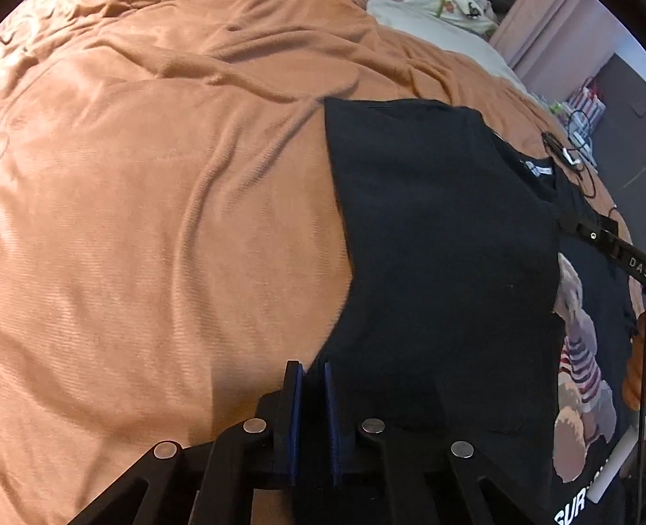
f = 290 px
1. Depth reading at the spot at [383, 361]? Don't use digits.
one hundred thirty-one millimetres
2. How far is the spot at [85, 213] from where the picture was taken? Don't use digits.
one hundred twenty-four millimetres
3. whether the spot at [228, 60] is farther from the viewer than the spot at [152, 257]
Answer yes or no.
yes
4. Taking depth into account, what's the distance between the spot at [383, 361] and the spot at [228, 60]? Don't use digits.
two hundred fifty-seven millimetres
